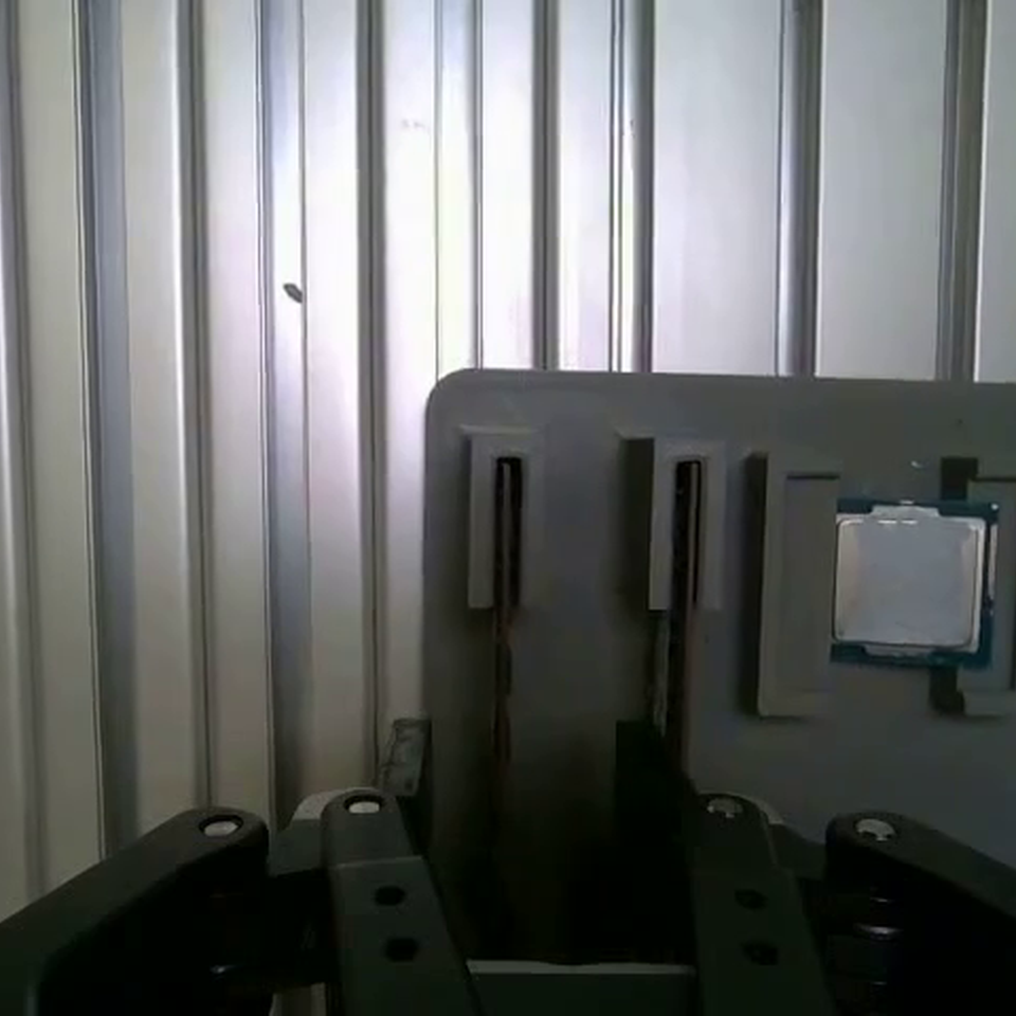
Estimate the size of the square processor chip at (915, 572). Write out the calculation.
Real size ≈ 3.7 cm
Opposite edges: (911, 666), (918, 503)
Apparent size = √((918 − 911)² + (666 − 503)²) = 163 px
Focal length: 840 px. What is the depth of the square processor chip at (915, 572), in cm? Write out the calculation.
Distance from the camera = focal length × real size / apparent size = 840 × 3.7 / 163 = 19.1 cm
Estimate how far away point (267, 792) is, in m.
0.197
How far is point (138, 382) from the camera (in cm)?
18.9
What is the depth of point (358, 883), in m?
0.091
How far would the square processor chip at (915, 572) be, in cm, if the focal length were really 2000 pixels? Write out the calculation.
Distance from the camera = focal length × real size / apparent size = 2000 × 3.7 / 163 = 45.4 cm
